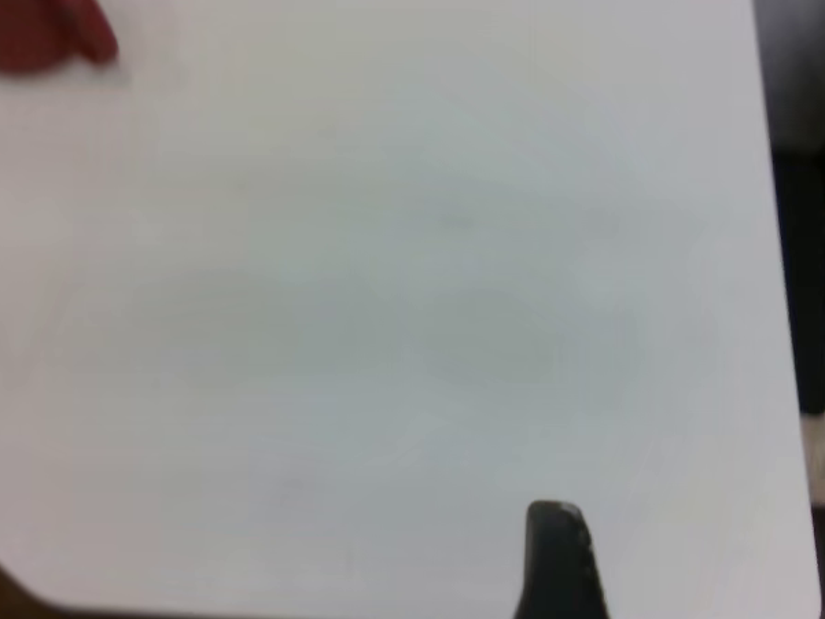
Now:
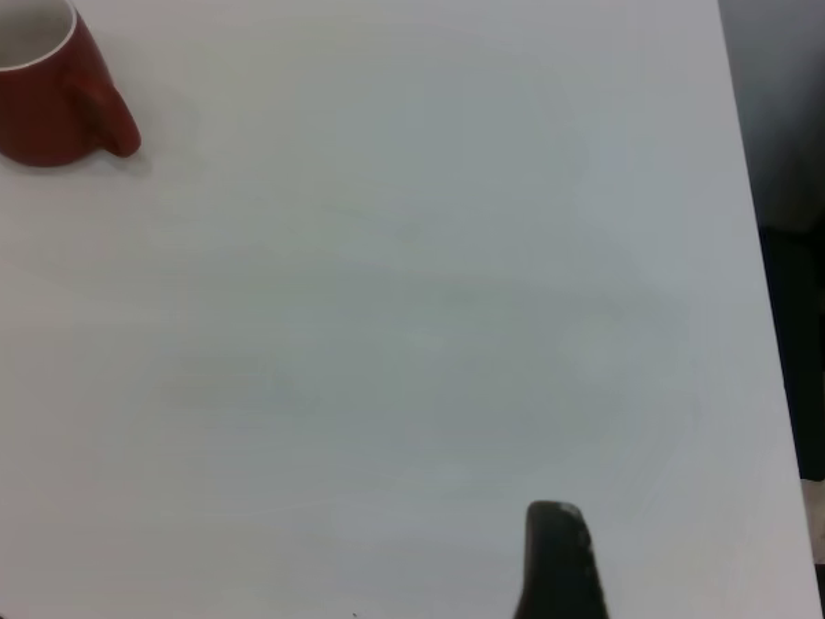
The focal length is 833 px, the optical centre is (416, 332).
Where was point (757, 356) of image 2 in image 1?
[768, 292]
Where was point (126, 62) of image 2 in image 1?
out of view
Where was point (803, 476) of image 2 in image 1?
[803, 410]
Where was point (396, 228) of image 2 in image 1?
[393, 149]
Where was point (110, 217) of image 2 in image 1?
[88, 132]
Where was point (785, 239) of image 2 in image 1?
[799, 163]
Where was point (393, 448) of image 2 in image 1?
[389, 384]
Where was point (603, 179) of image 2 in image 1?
[615, 98]
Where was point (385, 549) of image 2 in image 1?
[379, 488]
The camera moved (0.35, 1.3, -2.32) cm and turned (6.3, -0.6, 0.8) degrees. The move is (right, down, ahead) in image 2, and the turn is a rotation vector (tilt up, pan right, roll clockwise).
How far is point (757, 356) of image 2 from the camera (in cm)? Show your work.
Same point in image 1: (768, 292)
Lens distortion: small
Corrected for the turn = (768, 292) rotated by (-6.3, 0.6, -0.8) degrees = (779, 379)
Shift in y = 379 − 356 = 23 px
Pixels from centre = 379 − 332 = 47 px
Depth = (focal length × move down − pixels from centre × move ahead) ÷ shift = (833 × 1.3 − 47 × (-2.32)) ÷ 23 = (1082.9 − (-109.04)) ÷ 23 = 1191.94 ÷ 23 = 51.8 cm
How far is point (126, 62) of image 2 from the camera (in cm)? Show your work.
Same point in image 1: out of view, so can't triangulate
Estimated depth ≈ 60.9 cm
